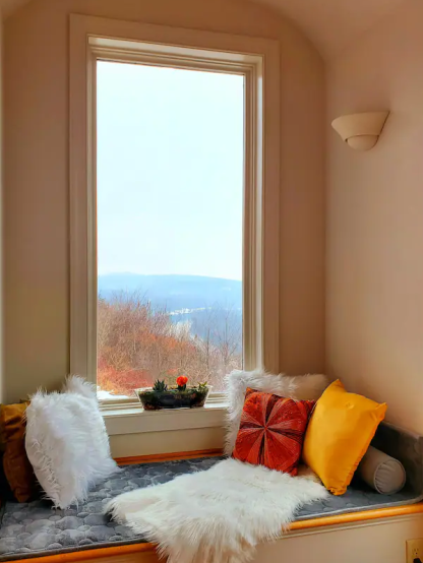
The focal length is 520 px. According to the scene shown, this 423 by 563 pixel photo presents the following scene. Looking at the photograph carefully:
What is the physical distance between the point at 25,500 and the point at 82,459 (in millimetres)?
236

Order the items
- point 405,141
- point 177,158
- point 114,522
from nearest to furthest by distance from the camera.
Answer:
point 114,522, point 405,141, point 177,158

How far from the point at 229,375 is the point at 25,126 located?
1.38 metres

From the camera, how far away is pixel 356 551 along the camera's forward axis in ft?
6.17

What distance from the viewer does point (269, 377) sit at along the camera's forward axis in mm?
2349

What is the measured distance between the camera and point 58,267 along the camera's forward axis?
2.20m

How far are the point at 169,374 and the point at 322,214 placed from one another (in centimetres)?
108

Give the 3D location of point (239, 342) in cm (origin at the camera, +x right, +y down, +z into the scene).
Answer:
(13, 30, 253)

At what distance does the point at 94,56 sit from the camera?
7.53ft

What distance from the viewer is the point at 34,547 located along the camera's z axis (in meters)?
1.58

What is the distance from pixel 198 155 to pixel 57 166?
0.67 metres

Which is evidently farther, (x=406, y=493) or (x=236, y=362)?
(x=236, y=362)

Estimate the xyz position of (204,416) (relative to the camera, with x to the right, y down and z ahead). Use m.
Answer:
(-0.03, 0.61, 2.37)

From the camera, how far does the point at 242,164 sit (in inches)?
100

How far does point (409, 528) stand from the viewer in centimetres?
194

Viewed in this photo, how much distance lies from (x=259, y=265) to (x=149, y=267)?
521 millimetres

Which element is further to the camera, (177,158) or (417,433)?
(177,158)

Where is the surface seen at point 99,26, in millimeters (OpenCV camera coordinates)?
(-479, -1085, 2215)

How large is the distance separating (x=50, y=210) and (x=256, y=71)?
1.19 meters

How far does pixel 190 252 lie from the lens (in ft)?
8.12

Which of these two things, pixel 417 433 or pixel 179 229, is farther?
pixel 179 229

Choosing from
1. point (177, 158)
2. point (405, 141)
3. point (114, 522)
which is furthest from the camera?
point (177, 158)

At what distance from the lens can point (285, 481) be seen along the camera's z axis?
197 cm
